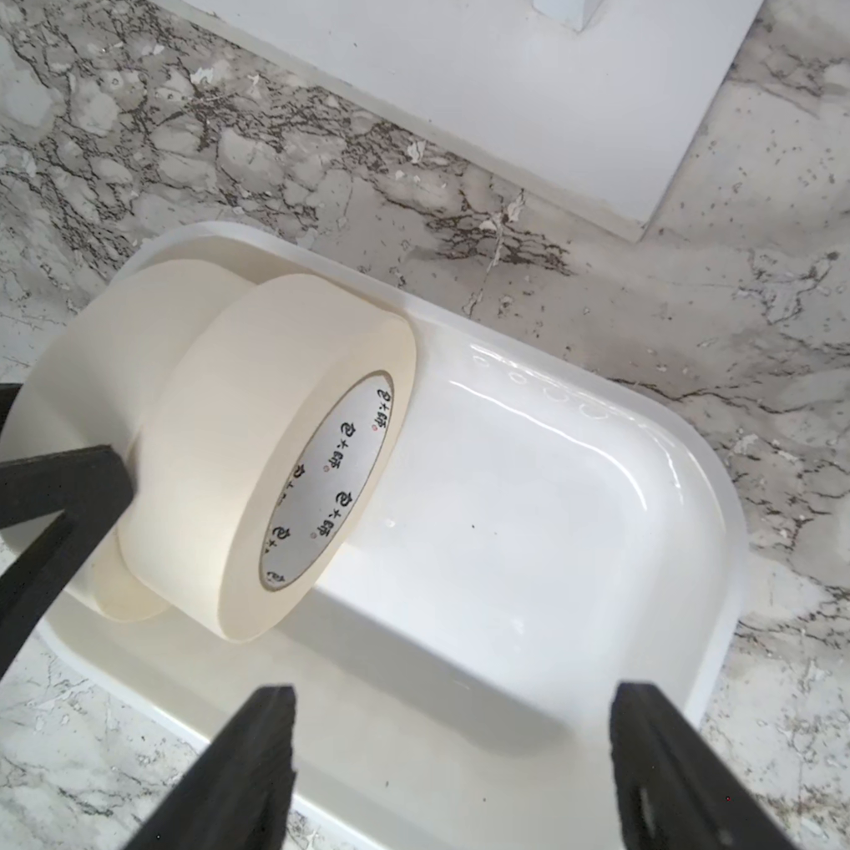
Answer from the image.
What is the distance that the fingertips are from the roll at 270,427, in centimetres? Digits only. 8.4
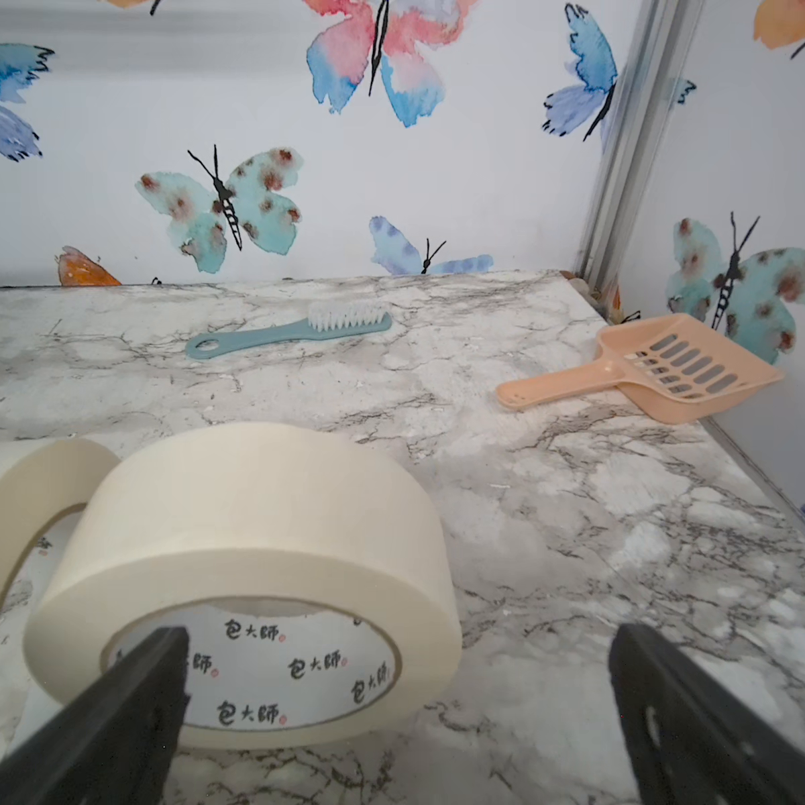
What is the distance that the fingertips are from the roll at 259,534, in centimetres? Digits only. 4.1
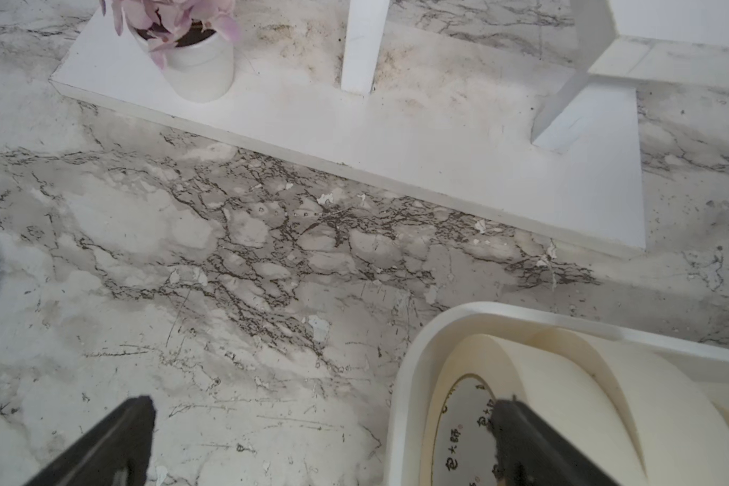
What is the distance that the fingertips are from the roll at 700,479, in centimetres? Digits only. 12.7
